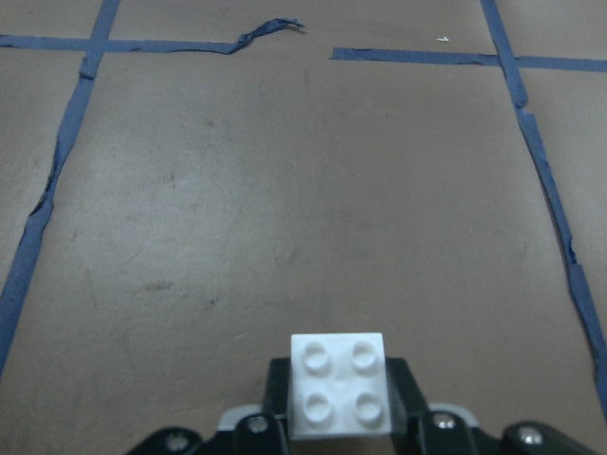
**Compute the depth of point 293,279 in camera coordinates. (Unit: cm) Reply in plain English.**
Roughly 19.0 centimeters.

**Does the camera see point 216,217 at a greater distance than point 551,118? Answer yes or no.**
No.

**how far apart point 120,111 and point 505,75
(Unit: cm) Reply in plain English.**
Around 21.6 centimeters, point to point.

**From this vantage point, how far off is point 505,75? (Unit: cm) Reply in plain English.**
Maybe 25.7 centimeters.

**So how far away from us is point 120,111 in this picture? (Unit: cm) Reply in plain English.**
Point 120,111 sits about 23.0 centimeters away.

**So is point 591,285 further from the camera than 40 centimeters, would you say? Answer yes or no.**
No.

